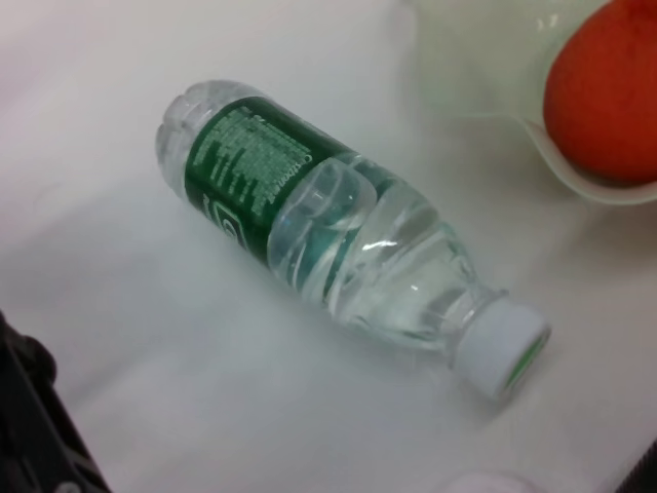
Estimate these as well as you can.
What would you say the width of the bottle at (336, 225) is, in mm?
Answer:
56 mm
